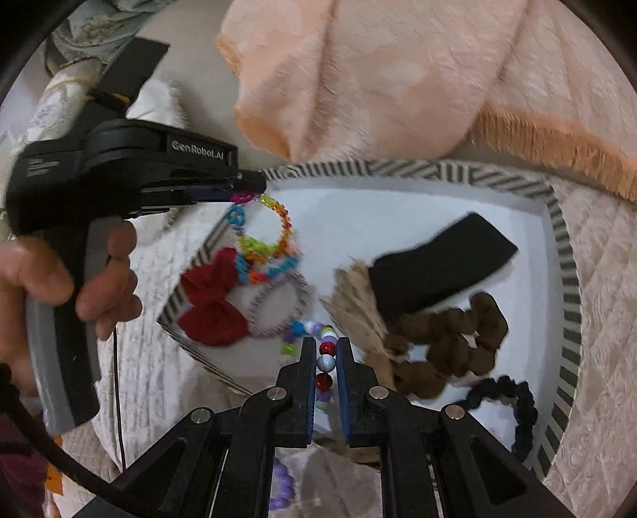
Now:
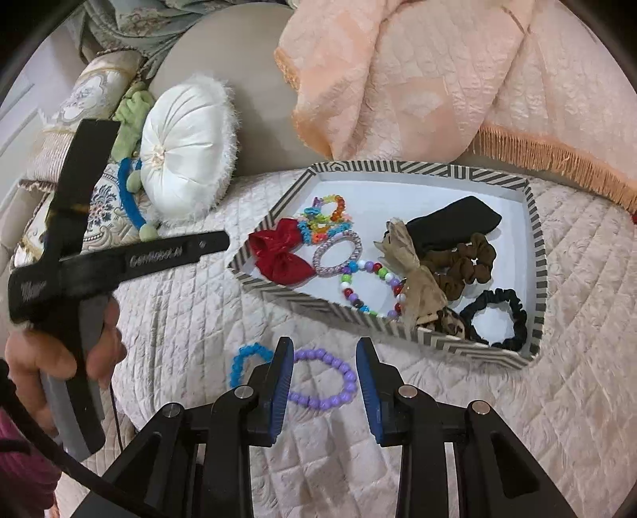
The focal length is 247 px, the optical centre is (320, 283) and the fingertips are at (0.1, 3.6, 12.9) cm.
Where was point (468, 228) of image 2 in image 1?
[466, 273]
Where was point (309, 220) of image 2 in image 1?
[250, 251]
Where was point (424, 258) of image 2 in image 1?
[396, 327]
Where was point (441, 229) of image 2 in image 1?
[425, 279]
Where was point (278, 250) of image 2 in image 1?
[210, 296]
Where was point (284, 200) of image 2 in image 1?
[224, 222]
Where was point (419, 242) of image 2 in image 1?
[391, 298]
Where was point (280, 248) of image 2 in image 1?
[213, 292]
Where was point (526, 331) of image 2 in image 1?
[530, 439]
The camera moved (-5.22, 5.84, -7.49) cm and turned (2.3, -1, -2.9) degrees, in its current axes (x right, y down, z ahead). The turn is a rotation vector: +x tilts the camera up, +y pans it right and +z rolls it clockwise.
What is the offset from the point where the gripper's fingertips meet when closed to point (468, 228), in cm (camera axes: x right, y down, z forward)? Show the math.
Same point in image 1: (466, 273)
Lens distortion: too large to triangulate
Estimated depth ≈ 21.1 cm
Right of the camera ≈ 14.8 cm
Down from the camera ≈ -5.4 cm
From the fingertips = (right, down, depth) - fingertips = (14.8, -5.4, 21.1) - (0.1, 3.6, 12.9) = (14.7, -9.0, 8.2) cm
Between the fingers? no
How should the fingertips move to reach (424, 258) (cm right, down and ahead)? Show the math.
Same point in image 1: (396, 327)
Lens distortion: small
Without the rotation = (396, 327) rotated by (-2.3, 1, 2.9) degrees = (399, 342)
Parallax in y = 342 - 258 = 84 px
Pixels from centre = 342 - 283 = 59 px
Depth = (focal length · move down - pixels from centre · move ahead) / parallax = (247 · 5.84 - 59 · (-7.49)) / 84 = (1442.48 - (-441.91)) / 84 = 1884.39 / 84 = 22.4 cm
Right of the camera ≈ 10.1 cm
Down from the camera ≈ -2.4 cm
From the fingertips = (right, down, depth) - fingertips = (10.1, -2.4, 22.4) - (0.1, 3.6, 12.9) = (10.0, -6.0, 9.5) cm
Between the fingers? no
